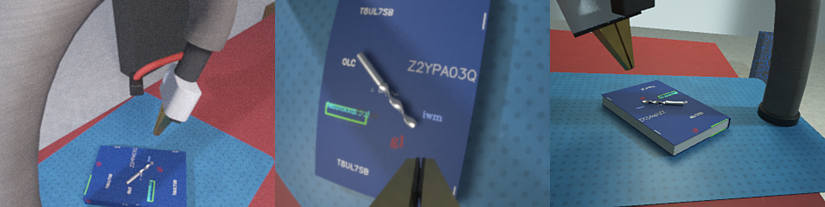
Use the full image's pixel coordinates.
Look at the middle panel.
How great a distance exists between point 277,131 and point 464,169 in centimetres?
24.6

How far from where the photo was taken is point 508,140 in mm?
193

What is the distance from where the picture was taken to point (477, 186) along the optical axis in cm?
20.3

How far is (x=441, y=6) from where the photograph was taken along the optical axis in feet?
0.603

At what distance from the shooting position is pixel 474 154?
20.3 centimetres

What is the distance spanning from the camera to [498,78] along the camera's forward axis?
194 millimetres

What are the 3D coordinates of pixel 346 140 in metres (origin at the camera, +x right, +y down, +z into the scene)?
(-0.065, 0.036, 0.216)

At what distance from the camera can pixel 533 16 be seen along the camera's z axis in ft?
0.593

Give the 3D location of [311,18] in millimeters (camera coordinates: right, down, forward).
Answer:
(-128, -102, 255)

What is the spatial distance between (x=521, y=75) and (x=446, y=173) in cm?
11.0

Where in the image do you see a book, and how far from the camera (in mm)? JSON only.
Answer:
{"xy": [417, 66], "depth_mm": 192}

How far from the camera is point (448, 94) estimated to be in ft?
0.607

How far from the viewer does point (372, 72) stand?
19.6 centimetres
